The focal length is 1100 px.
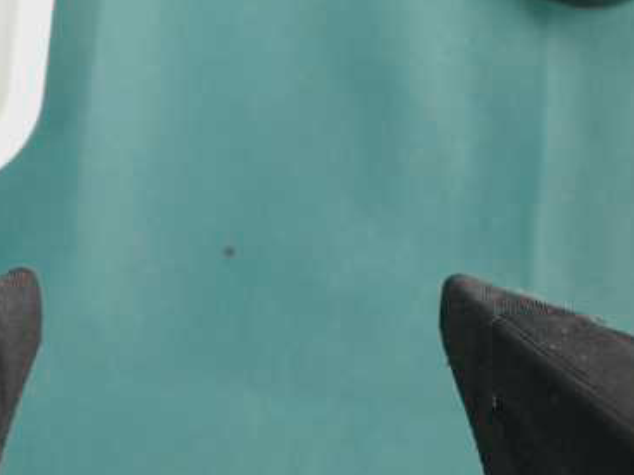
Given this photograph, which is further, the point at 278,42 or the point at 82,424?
the point at 278,42

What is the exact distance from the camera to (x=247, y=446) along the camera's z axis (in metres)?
0.366

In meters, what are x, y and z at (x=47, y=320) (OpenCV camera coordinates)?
(-0.090, 0.028, 0.364)

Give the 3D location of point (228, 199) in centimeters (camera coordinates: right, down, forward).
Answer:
(-3.0, -1.3, 37.8)

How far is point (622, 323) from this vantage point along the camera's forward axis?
38.8cm

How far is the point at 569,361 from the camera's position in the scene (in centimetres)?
12.1

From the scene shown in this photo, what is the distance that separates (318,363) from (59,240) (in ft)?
0.319

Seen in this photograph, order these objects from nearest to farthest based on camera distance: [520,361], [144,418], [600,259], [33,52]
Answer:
[520,361], [33,52], [144,418], [600,259]

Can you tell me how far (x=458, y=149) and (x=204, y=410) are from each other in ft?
0.415

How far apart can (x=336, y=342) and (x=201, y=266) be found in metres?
0.053

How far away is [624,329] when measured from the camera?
1.271ft

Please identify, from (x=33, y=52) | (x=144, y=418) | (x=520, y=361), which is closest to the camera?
(x=520, y=361)

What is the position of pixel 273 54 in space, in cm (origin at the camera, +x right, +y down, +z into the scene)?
(-1.5, -6.5, 38.8)

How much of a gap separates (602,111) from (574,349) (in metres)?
0.289

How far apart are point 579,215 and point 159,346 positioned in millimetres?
153

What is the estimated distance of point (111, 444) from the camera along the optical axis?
0.360m

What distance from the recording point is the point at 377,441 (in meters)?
0.371

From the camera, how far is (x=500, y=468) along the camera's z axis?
143 mm

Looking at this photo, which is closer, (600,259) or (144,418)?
(144,418)

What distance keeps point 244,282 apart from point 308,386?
0.135ft

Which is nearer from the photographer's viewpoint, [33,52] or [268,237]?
[33,52]

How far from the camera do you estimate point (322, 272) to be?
14.89 inches

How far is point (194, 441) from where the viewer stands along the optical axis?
0.364 metres
